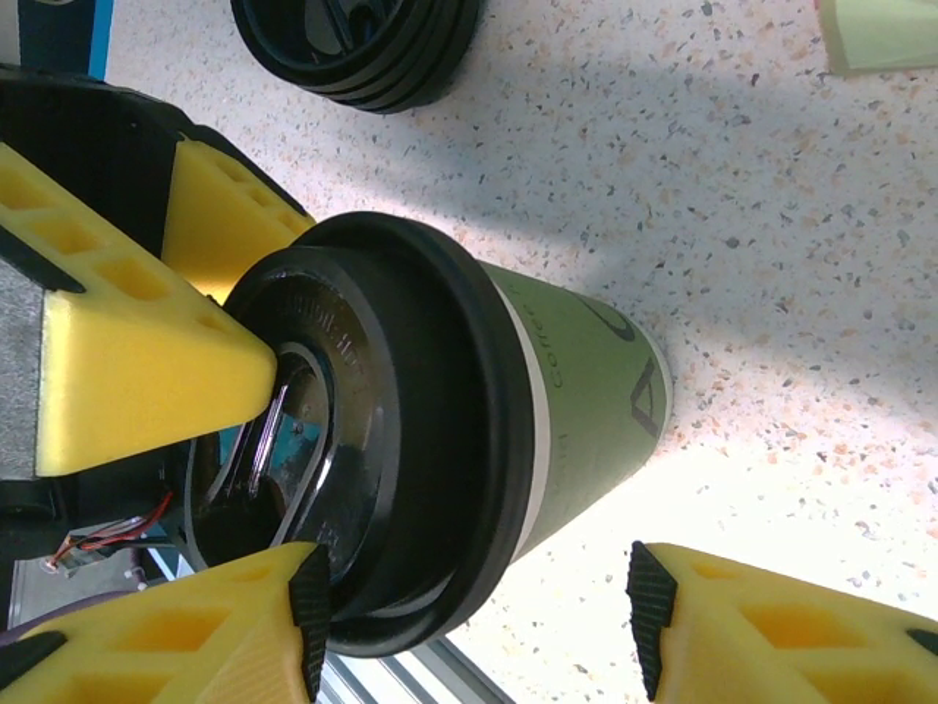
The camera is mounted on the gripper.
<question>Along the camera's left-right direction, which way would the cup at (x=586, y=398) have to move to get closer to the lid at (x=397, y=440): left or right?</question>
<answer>Left</answer>
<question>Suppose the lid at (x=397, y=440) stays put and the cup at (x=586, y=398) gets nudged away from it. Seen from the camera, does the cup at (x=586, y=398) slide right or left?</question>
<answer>Right</answer>
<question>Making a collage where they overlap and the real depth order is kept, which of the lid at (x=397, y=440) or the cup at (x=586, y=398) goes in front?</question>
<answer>The lid</answer>
